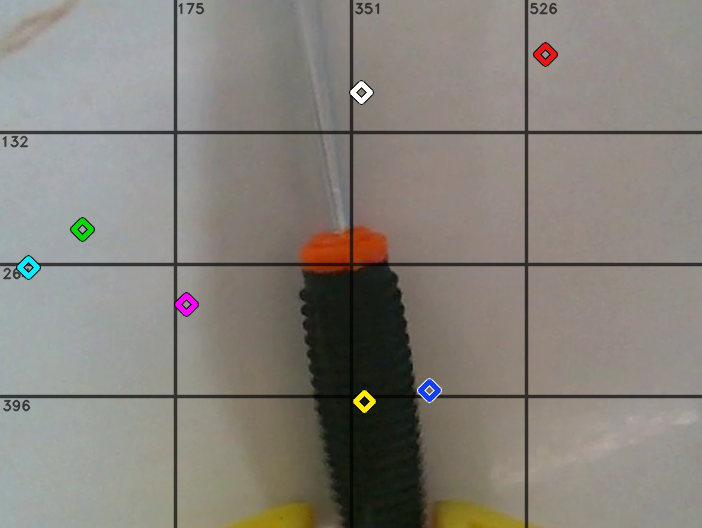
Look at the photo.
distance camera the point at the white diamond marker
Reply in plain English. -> Looks like 8 cm.
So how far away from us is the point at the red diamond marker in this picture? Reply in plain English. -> 8 cm, roughly.
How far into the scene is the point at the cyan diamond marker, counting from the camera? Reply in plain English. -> Approximately 8 cm.
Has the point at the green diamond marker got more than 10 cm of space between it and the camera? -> No
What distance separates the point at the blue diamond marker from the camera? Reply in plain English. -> Close to 9 cm.
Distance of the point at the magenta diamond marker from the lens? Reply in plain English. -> The depth is 8 cm.
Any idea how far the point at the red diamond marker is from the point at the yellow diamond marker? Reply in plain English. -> It comes to 5 cm.
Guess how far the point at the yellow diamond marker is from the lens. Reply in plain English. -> 8 cm.
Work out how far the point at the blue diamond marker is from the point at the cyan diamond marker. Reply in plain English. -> ~6 cm
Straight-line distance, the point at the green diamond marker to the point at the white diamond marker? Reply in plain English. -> About 4 cm apart.
